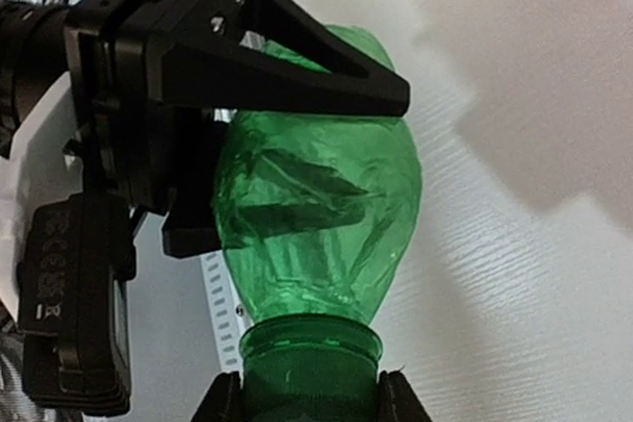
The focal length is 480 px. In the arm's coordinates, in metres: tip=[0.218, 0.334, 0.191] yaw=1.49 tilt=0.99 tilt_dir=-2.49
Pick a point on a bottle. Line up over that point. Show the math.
Bottle: at (318, 193)
Spot straight below the gripper: (309, 396)
Error right in the image ≈ -0.011 m
Error up in the image ≈ 0.047 m
Image right, in the arm's axes = (cos(yaw), sin(yaw)) = (cos(1.49), sin(1.49)) = (0.081, 0.997)
Image up, in the arm's axes = (-sin(yaw), cos(yaw)) = (-0.997, 0.081)
Move = error right · image right + error up · image up = -0.011 · (0.081, 0.997) + 0.047 · (-0.997, 0.081) = (-0.048, -0.007) m
Target = tip + move = (0.218, 0.334) + (-0.048, -0.007) = (0.170, 0.327) m
Length of the move = √((-0.048)² + (-0.007)²) = 0.049 m
Lined up to begin with (within 0.02 m)? 0.049 ≥ 0.02, so no
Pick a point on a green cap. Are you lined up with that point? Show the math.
Green cap: at (311, 365)
Spot straight below the gripper: (309, 396)
Error right in the image ≈ 0.006 m
Error up in the image ≈ 0.009 m
Image right, in the arm's axes = (cos(yaw), sin(yaw)) = (cos(1.49), sin(1.49)) = (0.081, 0.997)
Image up, in the arm's axes = (-sin(yaw), cos(yaw)) = (-0.997, 0.081)
Move = error right · image right + error up · image up = 0.006 · (0.081, 0.997) + 0.009 · (-0.997, 0.081) = (-0.008, 0.007) m
Target = tip + move = (0.218, 0.334) + (-0.008, 0.007) = (0.210, 0.341) m
Length of the move = √((-0.008)² + 0.007²) = 0.011 m
Lined up (within 0.02 m)? 0.011 < 0.02, so yes
